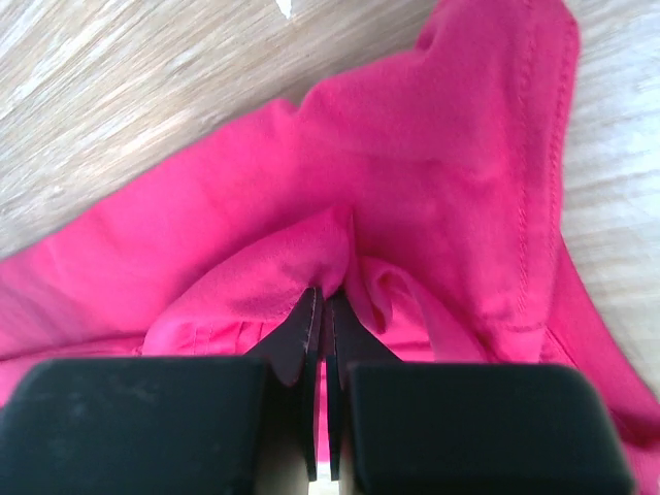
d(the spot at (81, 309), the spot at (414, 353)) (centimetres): 22.6
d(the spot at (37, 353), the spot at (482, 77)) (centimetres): 39.2
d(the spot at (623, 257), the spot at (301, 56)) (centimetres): 12.2
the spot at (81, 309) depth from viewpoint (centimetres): 26.6
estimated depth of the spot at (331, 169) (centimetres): 14.0
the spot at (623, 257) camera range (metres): 0.127
